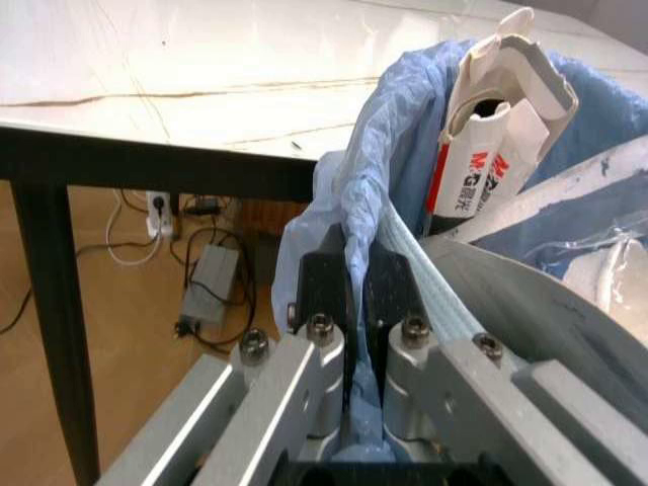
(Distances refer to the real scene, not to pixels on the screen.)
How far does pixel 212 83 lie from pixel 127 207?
119.2 cm

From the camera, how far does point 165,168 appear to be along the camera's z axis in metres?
0.276

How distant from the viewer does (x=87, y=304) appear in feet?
3.414

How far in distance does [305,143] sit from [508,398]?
9.91 inches

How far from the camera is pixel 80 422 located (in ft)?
1.690

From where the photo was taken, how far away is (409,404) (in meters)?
0.090

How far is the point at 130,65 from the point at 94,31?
3.07 inches

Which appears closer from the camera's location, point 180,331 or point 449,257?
point 449,257

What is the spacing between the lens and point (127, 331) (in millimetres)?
1014

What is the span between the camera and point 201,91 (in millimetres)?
318

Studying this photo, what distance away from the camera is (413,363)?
0.276 ft

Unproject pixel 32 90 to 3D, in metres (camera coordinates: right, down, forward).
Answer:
(-0.243, -0.096, 0.273)

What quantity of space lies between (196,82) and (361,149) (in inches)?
10.41

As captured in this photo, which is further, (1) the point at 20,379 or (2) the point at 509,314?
(1) the point at 20,379

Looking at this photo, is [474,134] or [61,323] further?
[61,323]

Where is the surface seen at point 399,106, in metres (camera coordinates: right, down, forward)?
(0.033, -0.044, 0.140)

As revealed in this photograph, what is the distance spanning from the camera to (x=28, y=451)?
2.632 feet

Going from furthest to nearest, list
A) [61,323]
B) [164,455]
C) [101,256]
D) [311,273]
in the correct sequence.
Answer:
[101,256] > [61,323] > [311,273] > [164,455]

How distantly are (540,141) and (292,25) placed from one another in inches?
16.35

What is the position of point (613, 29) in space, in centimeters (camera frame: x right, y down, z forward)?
(99.0, -54.3, 110.7)

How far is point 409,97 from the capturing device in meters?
0.142

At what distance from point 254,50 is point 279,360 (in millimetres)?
386

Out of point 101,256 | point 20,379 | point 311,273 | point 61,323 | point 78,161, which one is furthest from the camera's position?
point 101,256
